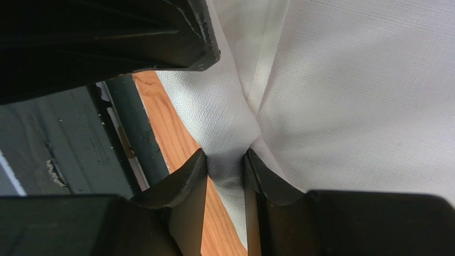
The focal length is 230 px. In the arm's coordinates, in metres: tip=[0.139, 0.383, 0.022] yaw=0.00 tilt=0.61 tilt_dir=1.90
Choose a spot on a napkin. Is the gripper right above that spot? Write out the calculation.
Napkin: pixel (363, 80)
Where the gripper would land: (223, 153)
Gap right in the picture: about 0.078 m
Gap up in the picture: about 0.047 m
Picture right, in the arm's axes = (cos(yaw), sin(yaw)) = (cos(0.00), sin(0.00)) = (1.000, 0.000)
Picture up, in the arm's axes = (-sin(yaw), cos(yaw)) = (0.000, 1.000)
Move = gap right * picture right + gap up * picture up = 0.078 * (1.000, 0.000) + 0.047 * (0.000, 1.000) = (0.078, 0.047) m
New position = tip + move = (0.139, 0.383) + (0.078, 0.047) = (0.217, 0.430) m
Distance to move = sqrt(0.078^2 + 0.047^2) = 0.091 m
Lined up (within 0.02 m)? 0.091 >= 0.02, so no
